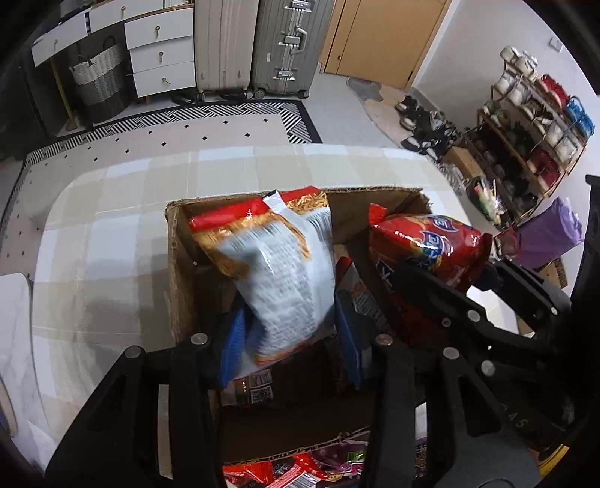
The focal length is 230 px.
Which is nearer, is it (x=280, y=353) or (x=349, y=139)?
(x=280, y=353)

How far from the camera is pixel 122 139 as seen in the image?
0.97 meters

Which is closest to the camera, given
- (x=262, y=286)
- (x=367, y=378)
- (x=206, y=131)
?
(x=367, y=378)

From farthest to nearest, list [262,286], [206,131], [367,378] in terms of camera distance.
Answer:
[206,131] → [262,286] → [367,378]

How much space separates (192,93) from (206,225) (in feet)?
5.28

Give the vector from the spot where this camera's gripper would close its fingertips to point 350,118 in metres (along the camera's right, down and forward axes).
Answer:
(0.388, -0.856, 1.267)

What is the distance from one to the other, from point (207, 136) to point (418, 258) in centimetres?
119.7

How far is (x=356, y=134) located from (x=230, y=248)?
1438 mm

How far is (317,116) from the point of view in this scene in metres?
1.31

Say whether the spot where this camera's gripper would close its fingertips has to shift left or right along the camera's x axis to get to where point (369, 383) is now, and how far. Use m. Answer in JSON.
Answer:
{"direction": "right", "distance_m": 0.025}

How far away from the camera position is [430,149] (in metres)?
1.40

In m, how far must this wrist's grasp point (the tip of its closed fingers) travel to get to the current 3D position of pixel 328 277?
0.03

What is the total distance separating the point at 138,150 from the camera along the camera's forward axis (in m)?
0.94

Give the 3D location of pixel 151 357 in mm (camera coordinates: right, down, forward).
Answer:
(-51, 42, 62)

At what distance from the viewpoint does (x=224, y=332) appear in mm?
77

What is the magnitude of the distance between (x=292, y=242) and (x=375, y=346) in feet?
0.17

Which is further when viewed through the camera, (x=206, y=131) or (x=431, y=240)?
(x=206, y=131)

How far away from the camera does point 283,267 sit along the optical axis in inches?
3.62

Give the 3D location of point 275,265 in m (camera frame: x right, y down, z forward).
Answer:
(-0.008, 0.011, 0.091)

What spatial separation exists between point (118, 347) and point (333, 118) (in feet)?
5.08

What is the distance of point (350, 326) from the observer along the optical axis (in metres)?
0.08

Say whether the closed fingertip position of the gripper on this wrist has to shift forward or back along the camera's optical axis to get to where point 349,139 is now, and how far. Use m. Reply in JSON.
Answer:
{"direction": "forward", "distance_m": 1.125}

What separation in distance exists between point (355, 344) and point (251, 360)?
0.164 feet

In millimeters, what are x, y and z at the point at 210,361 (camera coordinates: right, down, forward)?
(-28, 40, 64)

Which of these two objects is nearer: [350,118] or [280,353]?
[280,353]

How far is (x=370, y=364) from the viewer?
0.213 ft

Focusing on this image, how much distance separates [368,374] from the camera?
62mm
